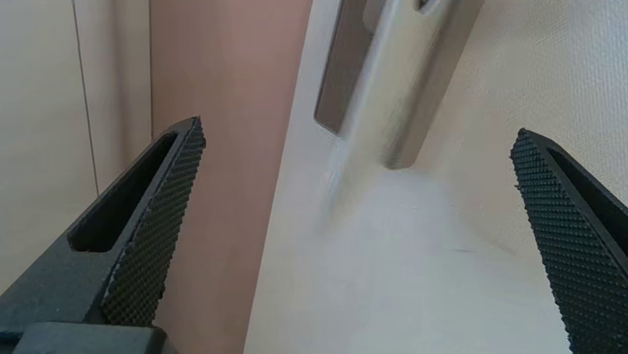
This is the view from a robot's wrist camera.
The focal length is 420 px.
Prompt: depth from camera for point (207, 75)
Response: 19.6 in

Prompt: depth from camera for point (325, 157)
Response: 12.1 in

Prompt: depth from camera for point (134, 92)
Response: 23.6 in

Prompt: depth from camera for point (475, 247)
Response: 9.6 in

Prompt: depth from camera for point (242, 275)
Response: 23.4 in

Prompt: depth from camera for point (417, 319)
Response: 11.8 in

